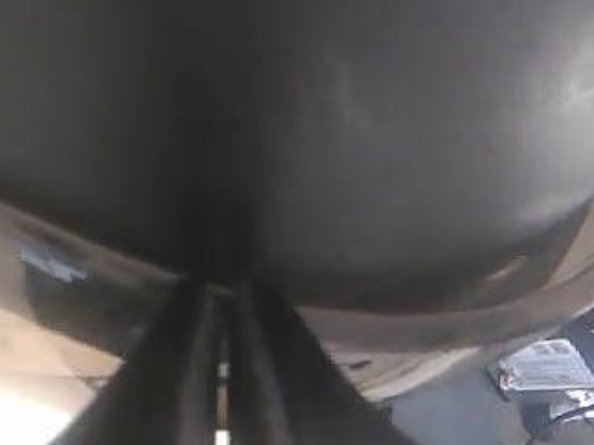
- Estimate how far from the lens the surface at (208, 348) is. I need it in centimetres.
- The surface at (208, 348) sits about 10.0 cm away.
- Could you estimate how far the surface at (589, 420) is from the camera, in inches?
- I'd say 23.8 in.
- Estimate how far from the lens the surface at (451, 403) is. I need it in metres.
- Close to 0.582 m.
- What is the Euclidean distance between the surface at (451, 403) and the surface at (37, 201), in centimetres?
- It's about 49.4 cm.
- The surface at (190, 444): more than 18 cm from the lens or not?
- Nope.
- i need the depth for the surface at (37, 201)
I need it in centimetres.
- Depth: 11.8 cm.
